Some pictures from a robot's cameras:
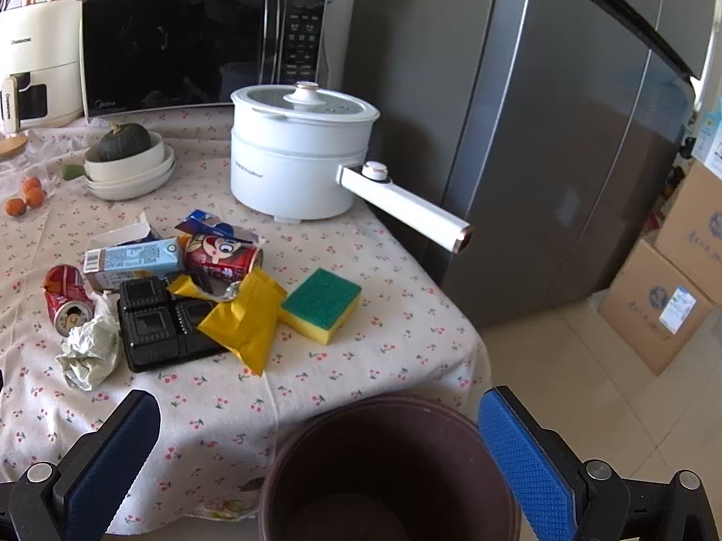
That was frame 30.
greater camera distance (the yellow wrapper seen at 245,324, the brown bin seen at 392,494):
The brown bin
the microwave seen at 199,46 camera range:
54 centimeters
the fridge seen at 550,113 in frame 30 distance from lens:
49 centimeters
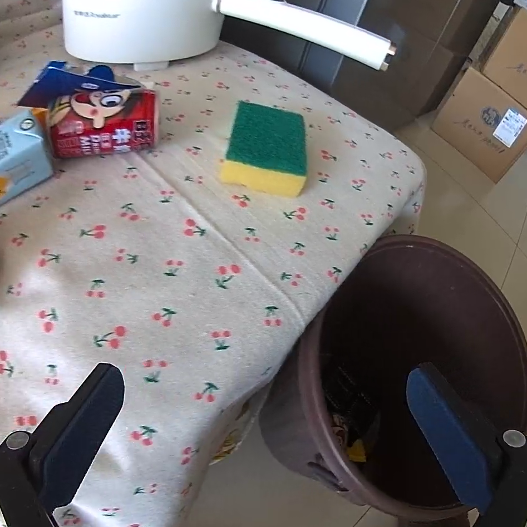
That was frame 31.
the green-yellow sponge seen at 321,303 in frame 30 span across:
7 centimeters
